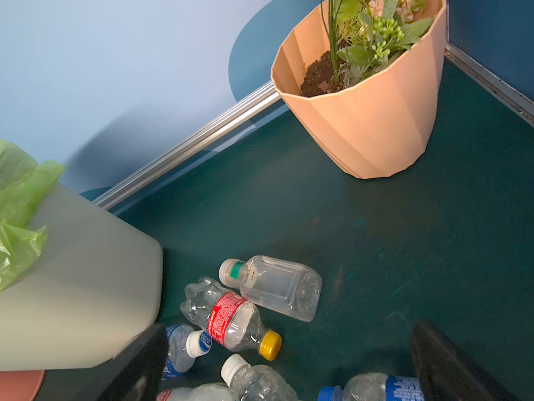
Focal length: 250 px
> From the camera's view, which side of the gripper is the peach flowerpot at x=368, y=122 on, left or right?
right
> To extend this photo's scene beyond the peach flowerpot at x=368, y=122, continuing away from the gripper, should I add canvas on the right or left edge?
right
